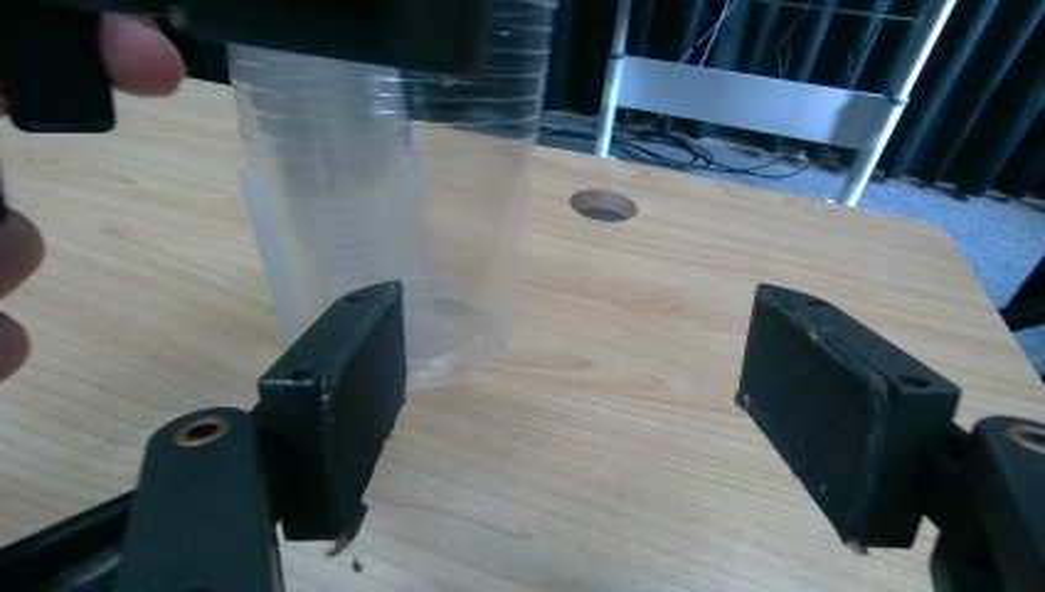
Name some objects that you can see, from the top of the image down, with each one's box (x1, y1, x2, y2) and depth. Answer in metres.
1. white metal frame: [596, 0, 956, 207]; 1.459 m
2. black curtain: [545, 0, 1045, 197]; 1.747 m
3. black cable: [540, 126, 816, 180]; 2.004 m

